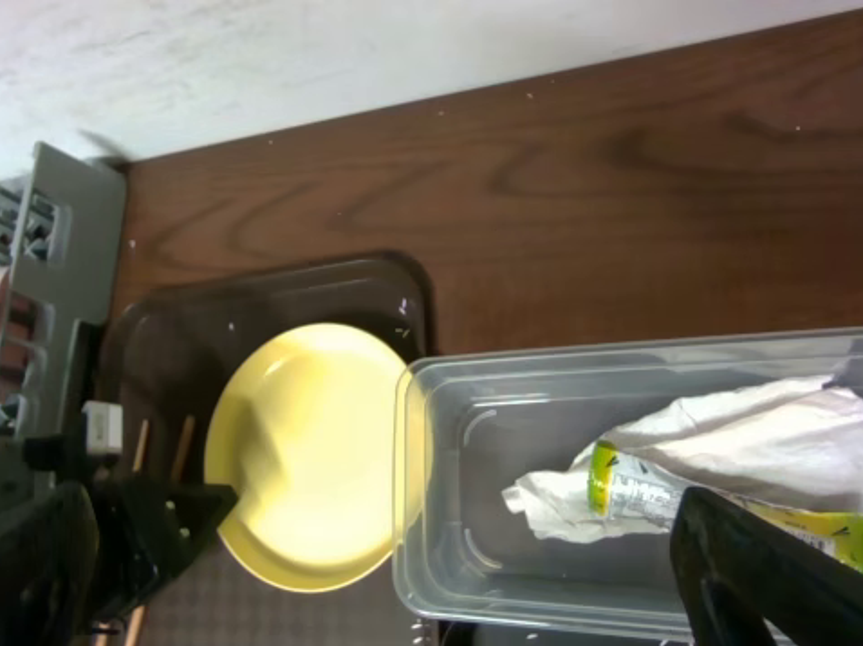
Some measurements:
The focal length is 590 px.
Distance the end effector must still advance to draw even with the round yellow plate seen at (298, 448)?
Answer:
29.1 centimetres
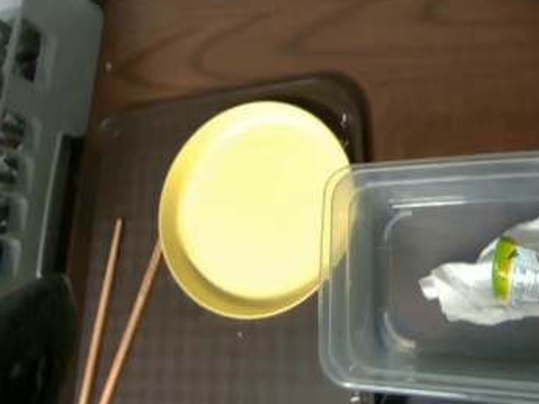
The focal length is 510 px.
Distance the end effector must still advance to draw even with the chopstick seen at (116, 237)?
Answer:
33.3 centimetres
